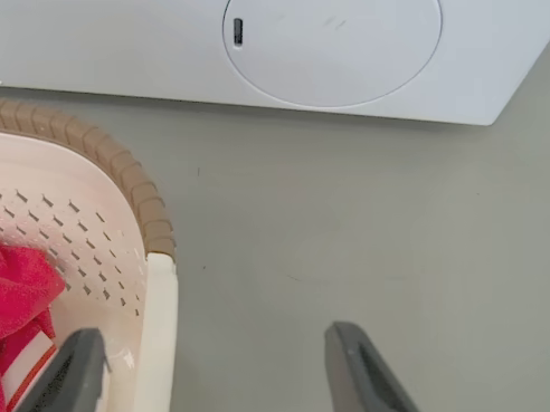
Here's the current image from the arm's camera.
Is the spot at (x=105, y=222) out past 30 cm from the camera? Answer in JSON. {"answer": false}
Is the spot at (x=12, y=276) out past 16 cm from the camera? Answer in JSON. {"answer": true}
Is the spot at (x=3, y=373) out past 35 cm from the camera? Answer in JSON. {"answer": false}
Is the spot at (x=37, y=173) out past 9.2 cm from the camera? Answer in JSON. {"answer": true}
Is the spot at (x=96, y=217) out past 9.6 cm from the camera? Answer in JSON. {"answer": true}
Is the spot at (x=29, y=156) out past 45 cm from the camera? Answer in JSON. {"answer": false}
